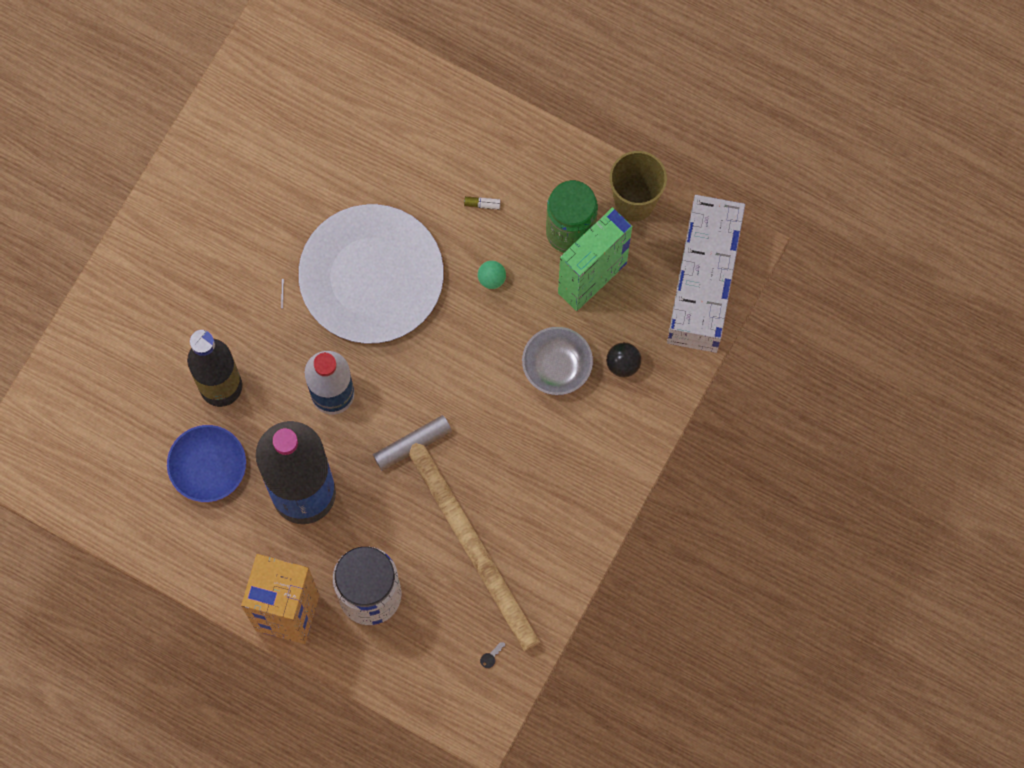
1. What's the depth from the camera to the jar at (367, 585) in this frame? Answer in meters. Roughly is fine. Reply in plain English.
Roughly 3.4 m.
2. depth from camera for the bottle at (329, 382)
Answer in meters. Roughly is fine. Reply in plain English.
It's about 3.5 m away.
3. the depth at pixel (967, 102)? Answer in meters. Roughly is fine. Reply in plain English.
Somewhere near 4.4 m.
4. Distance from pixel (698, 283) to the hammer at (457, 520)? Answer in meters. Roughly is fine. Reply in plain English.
Straight line: 0.5 m.
